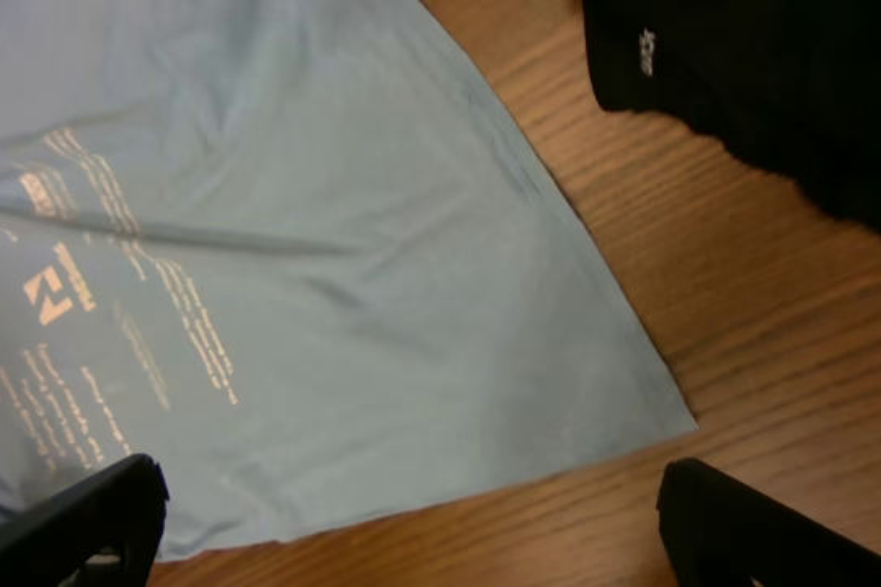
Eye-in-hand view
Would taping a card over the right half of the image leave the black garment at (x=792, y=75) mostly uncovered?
No.
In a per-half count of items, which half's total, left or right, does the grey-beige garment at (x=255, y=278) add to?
Left.
